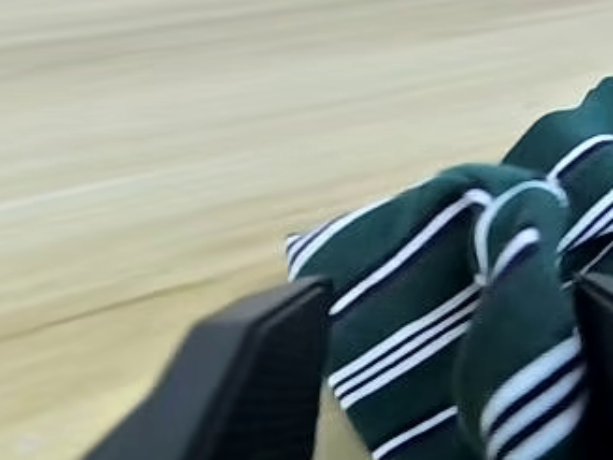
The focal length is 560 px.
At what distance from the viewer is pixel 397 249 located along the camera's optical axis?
0.117 meters

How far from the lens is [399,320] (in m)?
0.117

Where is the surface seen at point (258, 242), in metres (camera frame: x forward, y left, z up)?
(0.192, 0.015, -0.004)

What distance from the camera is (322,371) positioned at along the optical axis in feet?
0.295

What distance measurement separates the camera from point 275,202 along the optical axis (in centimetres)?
20.6

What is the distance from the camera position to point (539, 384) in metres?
0.074

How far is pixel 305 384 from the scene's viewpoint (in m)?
0.084

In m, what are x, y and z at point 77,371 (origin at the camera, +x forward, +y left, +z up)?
(0.162, 0.060, -0.038)

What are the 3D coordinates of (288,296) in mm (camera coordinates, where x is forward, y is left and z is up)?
(84, 2, -10)

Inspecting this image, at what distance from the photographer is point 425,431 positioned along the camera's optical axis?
11.5cm

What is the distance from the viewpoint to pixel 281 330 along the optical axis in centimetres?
7.8

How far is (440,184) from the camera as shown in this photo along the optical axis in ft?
0.363
